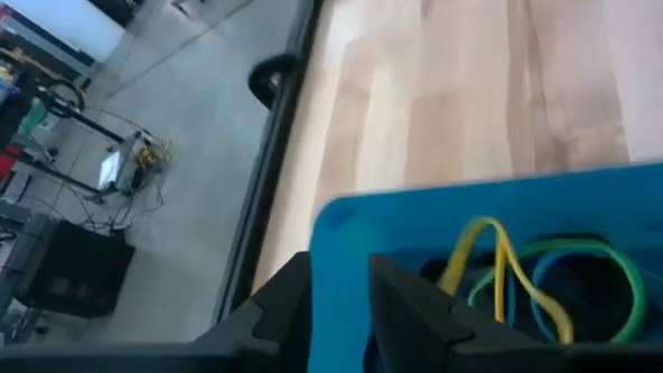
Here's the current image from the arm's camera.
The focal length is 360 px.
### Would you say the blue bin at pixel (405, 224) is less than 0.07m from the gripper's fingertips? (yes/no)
No

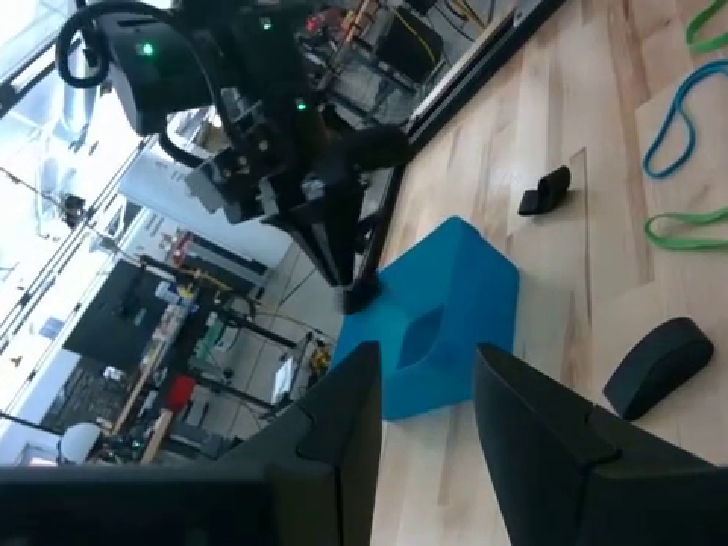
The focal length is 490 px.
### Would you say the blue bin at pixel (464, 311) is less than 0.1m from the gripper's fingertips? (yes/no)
No

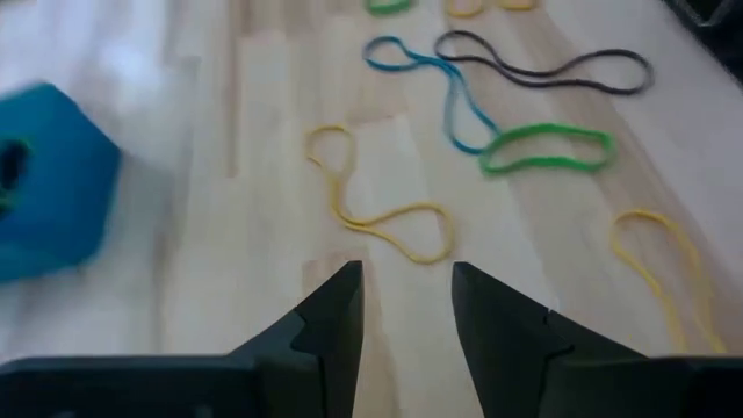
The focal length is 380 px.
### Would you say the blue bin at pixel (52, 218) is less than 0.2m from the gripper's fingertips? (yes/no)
No

